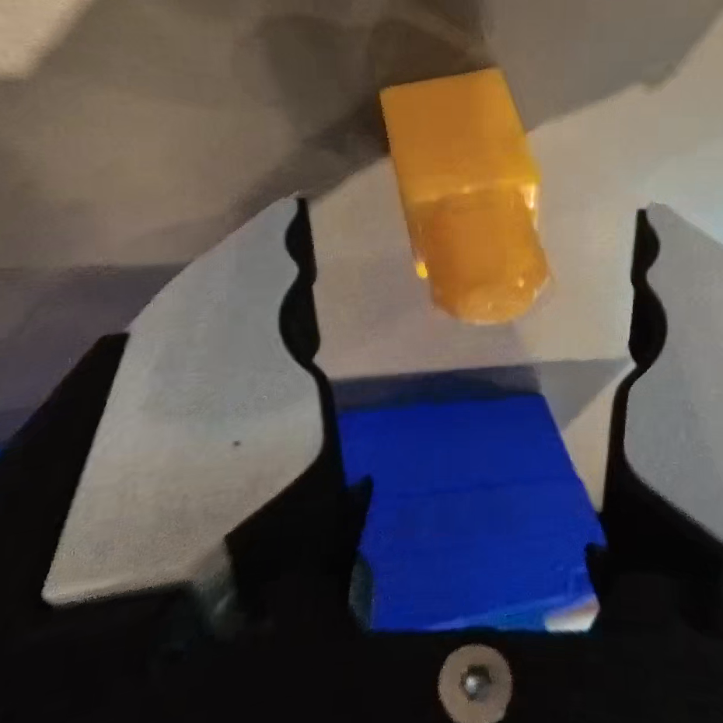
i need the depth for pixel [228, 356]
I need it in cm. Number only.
9.0
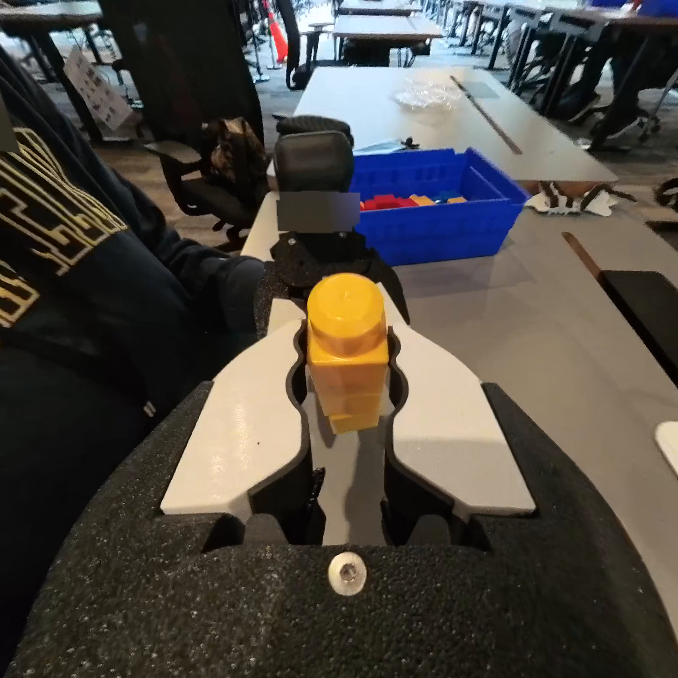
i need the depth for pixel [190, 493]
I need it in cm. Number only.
6.3
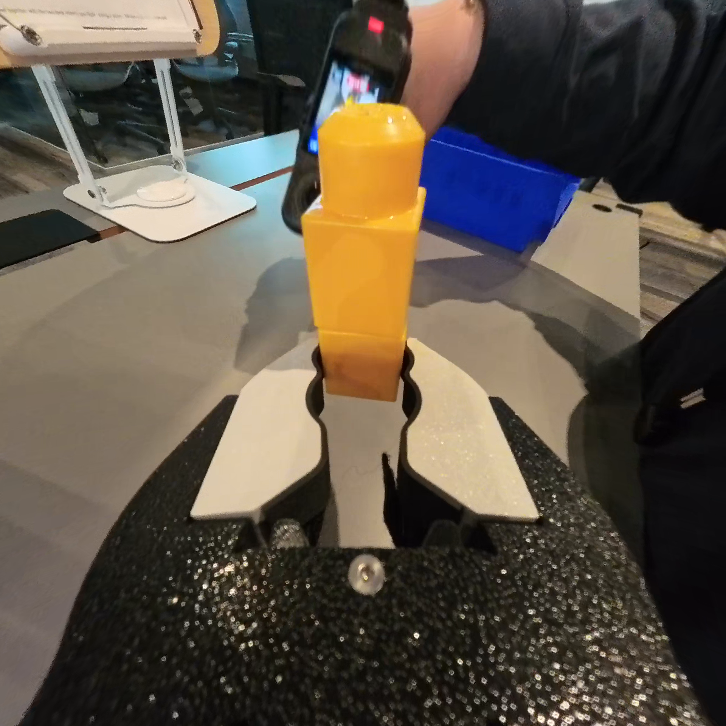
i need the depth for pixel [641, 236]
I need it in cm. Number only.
223.6
